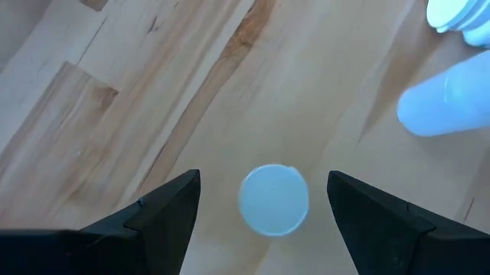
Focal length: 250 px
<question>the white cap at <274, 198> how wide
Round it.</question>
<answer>1 inch</answer>
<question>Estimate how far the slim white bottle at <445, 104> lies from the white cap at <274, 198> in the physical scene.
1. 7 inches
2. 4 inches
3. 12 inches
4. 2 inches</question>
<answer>2</answer>
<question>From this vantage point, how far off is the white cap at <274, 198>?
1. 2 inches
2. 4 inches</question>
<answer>2</answer>
